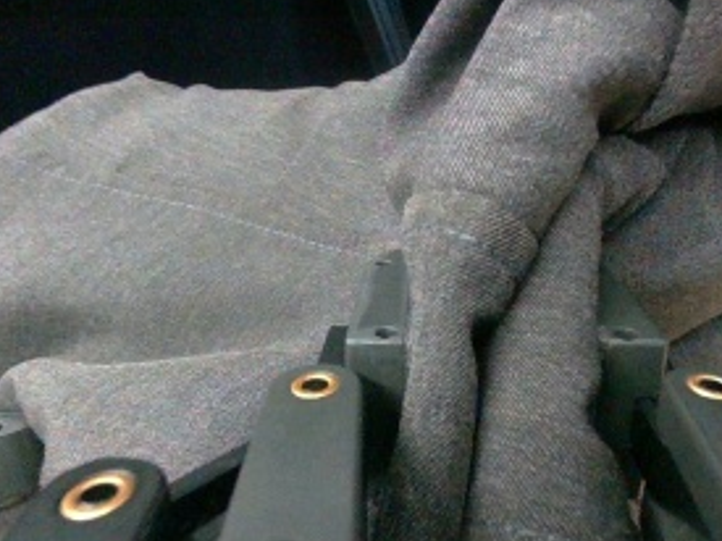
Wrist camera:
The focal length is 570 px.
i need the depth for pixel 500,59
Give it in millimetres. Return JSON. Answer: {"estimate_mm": 85}
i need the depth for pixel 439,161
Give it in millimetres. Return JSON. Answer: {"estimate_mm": 83}
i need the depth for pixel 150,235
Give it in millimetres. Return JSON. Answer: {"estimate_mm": 151}
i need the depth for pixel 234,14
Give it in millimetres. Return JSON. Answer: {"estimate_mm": 1202}
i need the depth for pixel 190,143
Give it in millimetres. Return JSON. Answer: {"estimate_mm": 168}
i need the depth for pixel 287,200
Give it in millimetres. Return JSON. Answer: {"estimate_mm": 146}
